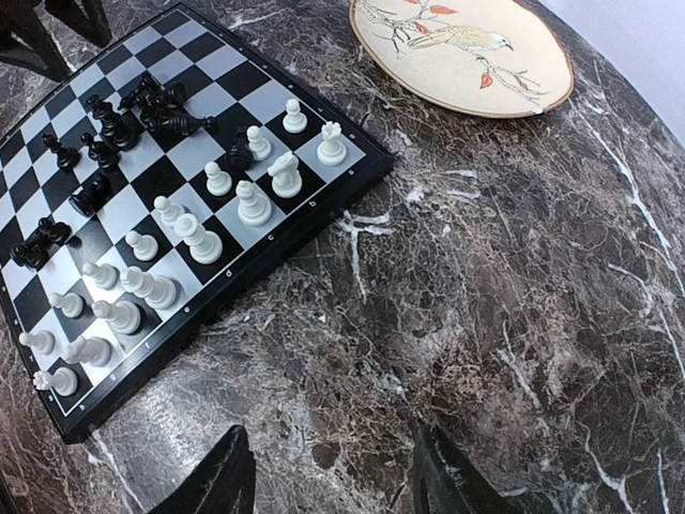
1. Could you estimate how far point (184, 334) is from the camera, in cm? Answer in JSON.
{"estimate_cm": 19.4}
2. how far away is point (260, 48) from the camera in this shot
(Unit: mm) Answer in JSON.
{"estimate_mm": 280}
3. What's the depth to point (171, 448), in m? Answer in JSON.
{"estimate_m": 0.185}
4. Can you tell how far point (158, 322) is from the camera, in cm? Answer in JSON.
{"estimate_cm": 19.2}
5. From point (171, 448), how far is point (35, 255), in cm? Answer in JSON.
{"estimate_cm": 15.8}
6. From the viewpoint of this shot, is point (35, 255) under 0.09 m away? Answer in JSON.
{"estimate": false}
